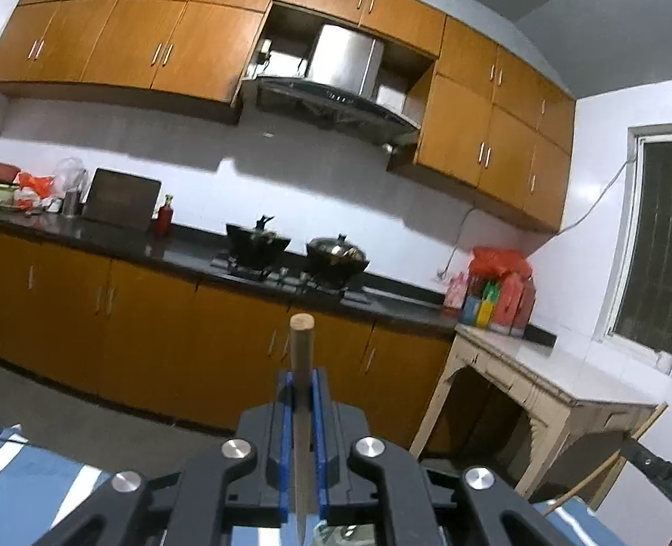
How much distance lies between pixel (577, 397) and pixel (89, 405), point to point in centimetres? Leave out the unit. 197
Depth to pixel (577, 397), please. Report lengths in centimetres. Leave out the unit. 85
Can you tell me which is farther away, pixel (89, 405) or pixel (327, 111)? pixel (327, 111)
